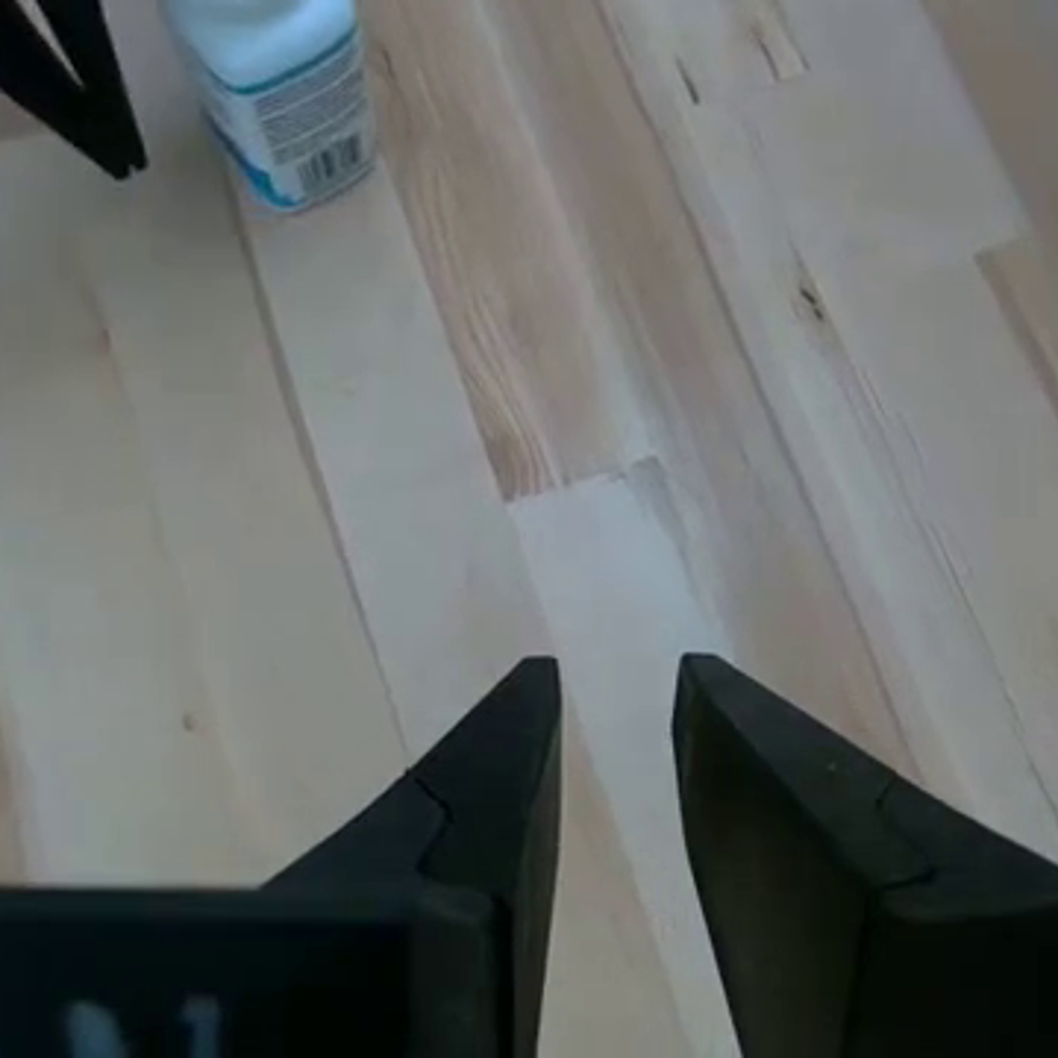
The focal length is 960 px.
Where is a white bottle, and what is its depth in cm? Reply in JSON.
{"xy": [268, 48], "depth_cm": 21.0}
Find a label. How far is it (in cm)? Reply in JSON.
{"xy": [295, 127], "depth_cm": 23.3}
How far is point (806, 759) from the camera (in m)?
0.079
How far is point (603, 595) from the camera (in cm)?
25.1
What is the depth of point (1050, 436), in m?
0.266
